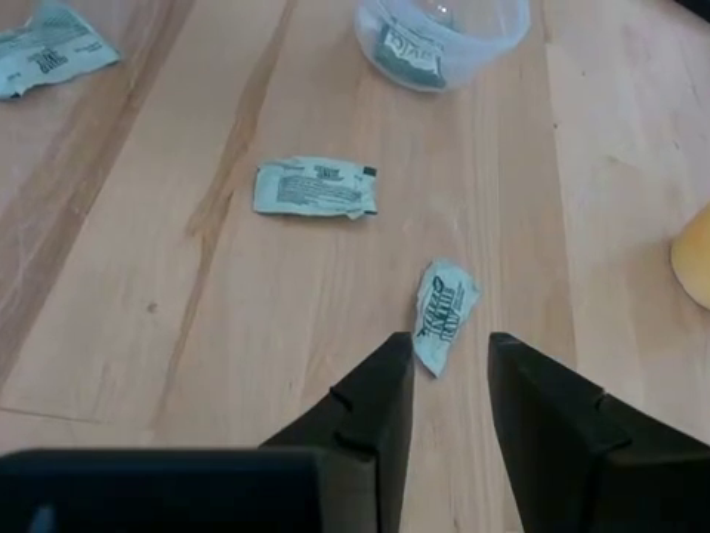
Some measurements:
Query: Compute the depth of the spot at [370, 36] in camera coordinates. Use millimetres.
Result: ~277 mm
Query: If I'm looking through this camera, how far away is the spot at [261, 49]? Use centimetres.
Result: ~26 cm
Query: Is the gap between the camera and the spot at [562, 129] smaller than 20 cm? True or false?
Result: false
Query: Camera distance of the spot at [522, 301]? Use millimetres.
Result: ~246 mm
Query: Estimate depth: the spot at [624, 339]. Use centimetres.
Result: ~26 cm
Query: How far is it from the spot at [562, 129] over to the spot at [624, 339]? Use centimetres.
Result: ~16 cm
